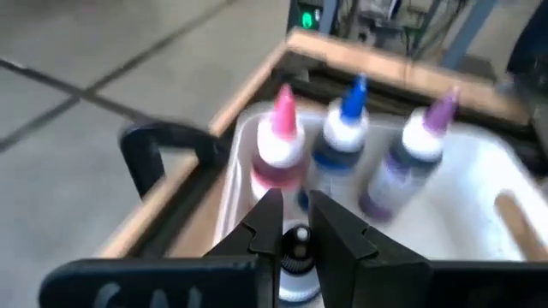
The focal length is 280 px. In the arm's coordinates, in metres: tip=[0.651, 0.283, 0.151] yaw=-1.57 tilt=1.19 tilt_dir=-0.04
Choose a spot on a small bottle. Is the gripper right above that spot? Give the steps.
Small bottle: at (296, 262)
Going straight down, the gripper lands at: (281, 291)
Gap right in the picture ≈ -0.003 m
Gap up in the picture ≈ -0.024 m (as if seen from straight overhead; perspective puts the point's pixel above the landing spot)
Picture right, in the arm's axes = (cos(yaw), sin(yaw)) = (cos(-1.57), sin(-1.57)) = (0.001, -1.000)
Picture up, in the arm's axes = (-sin(yaw), cos(yaw)) = (1.000, 0.001)
Move = gap right * picture right + gap up * picture up = -0.003 * (0.001, -1.000) + (-0.024) * (1.000, 0.001) = (-0.024, 0.003) m
Target = tip + move = (0.651, 0.283) + (-0.024, 0.003) = (0.627, 0.286) m
Length of the move = sqrt((-0.024)^2 + 0.003^2) = 0.024 m
Lined up (within 0.02 m)? 0.024 >= 0.02, so no
